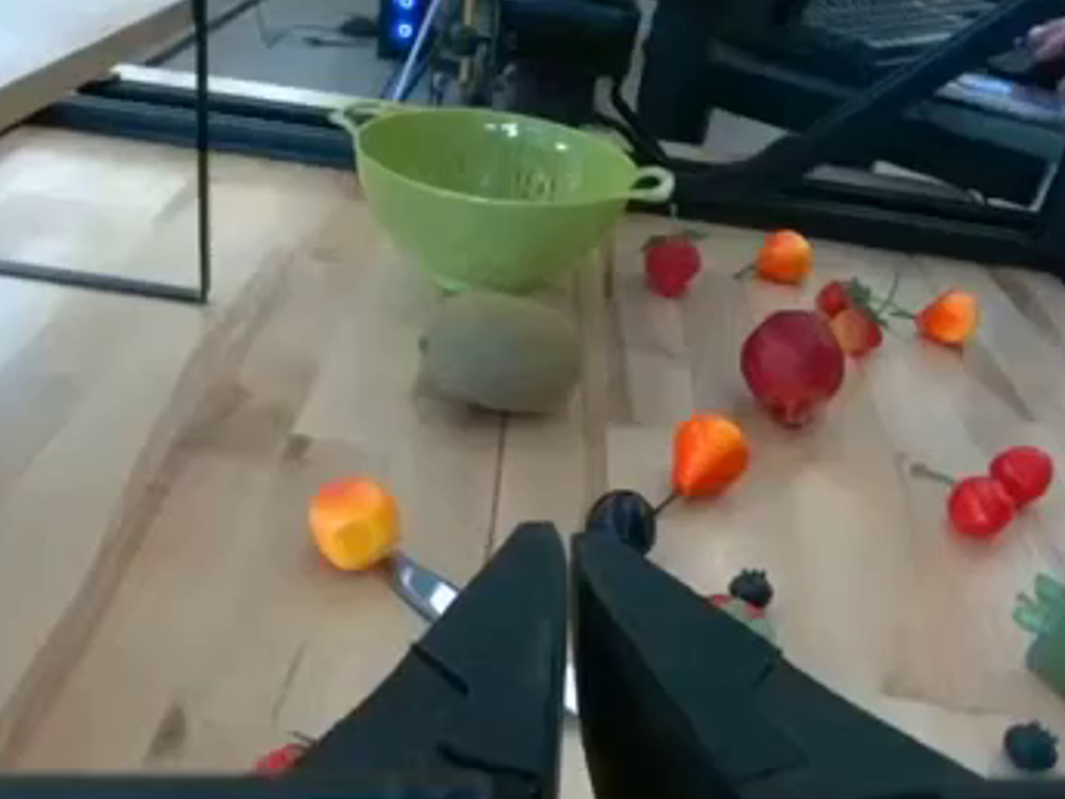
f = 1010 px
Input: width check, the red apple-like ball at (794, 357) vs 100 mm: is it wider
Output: no
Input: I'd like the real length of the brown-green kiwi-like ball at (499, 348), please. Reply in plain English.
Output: It comes to about 69 mm.
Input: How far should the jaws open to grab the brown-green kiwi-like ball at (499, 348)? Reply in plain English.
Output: About 47 mm across.
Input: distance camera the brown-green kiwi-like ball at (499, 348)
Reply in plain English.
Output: I'd say 426 mm.
